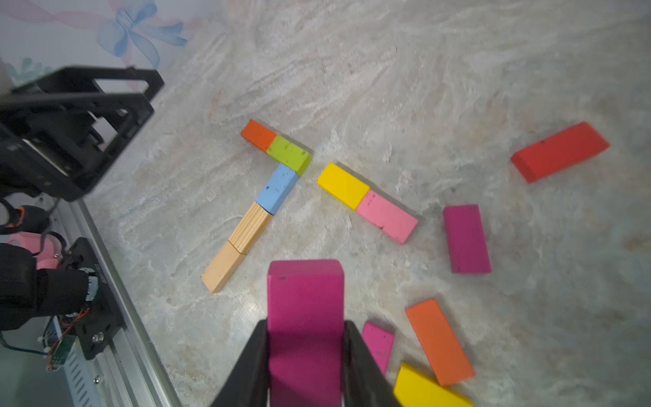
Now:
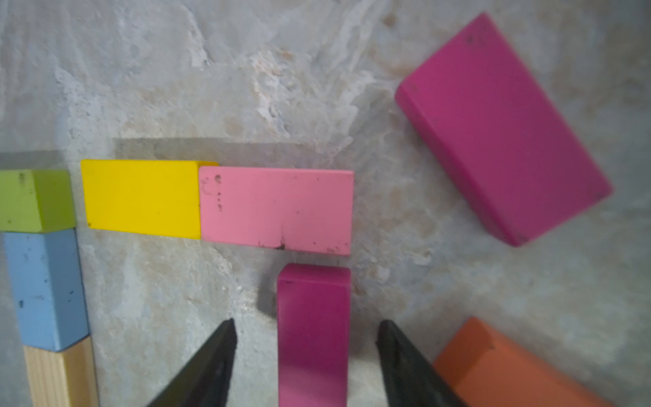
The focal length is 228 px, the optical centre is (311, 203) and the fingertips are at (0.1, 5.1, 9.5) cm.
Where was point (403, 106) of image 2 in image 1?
[444, 215]
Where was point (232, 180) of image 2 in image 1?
[378, 199]
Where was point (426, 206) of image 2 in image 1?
[435, 250]
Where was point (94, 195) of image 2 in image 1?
[326, 174]
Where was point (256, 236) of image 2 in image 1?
[374, 219]
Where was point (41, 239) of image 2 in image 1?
[294, 173]
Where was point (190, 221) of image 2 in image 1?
[355, 202]
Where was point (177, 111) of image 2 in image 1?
[367, 168]
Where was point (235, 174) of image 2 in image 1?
[380, 198]
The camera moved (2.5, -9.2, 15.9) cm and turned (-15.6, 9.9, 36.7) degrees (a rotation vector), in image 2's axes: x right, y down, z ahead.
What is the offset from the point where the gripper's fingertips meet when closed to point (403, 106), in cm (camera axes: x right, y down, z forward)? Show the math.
Same point in image 1: (444, 215)
Lens distortion: small, but non-square pixels can throw off triangulation
Depth ≈ 8.2 cm
Right of the camera ≈ 3.3 cm
Down from the camera ≈ -3.3 cm
Offset = (right, down, depth) − fingertips = (3.3, -3.3, 8.2) − (0.1, 5.1, 9.5) = (3.2, -8.4, -1.3) cm
If I closed now, would that point be between the fingertips? no
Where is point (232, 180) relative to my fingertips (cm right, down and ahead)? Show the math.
Same point in image 1: (378, 199)
Lens distortion: small
Without the rotation = (378, 199) rotated by (15.6, -9.9, -36.7) degrees = (306, 111)
Parallax in x = 306 − 232 = 74 px
Pixels from centre = 306 − 311 = -5 px
Depth = (focal length × move right − pixels from centre × move ahead) / parallax = (228 × 2.5 − (-5) × 15.9) / 74 = (570 − (-79.5)) / 74 = 649.5 / 74 = 8.8 cm
Right of the camera = (x − centre x) × depth / focal length = (232 − 311) × 8.8 / 228 = -3.0 cm
Down from the camera = (y − centre y) × depth / focal length = (180 − 203) × 8.8 / 228 = -0.9 cm
Offset = (right, down, depth) − fingertips = (-3.0, -0.9, 8.8) − (0.1, 5.1, 9.5) = (-3.1, -6.0, -0.7) cm
If I closed now, would that point be between the fingertips? no
